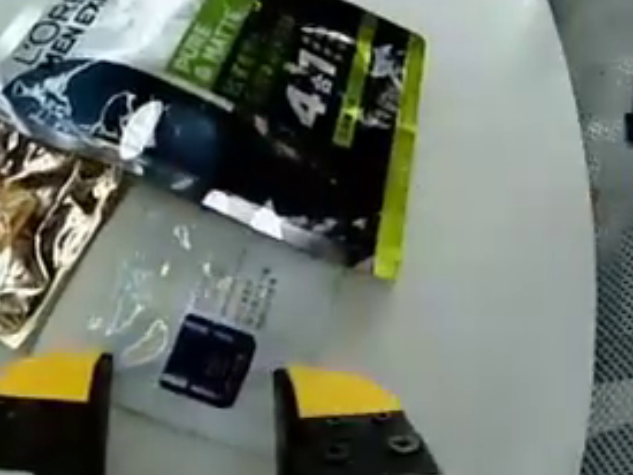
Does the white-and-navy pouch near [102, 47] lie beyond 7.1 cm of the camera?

yep

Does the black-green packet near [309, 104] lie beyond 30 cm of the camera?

nope

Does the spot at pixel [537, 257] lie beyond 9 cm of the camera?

yep

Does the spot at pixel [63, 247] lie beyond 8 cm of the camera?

yep

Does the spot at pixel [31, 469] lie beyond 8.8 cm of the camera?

nope

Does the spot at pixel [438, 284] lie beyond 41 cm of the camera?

nope

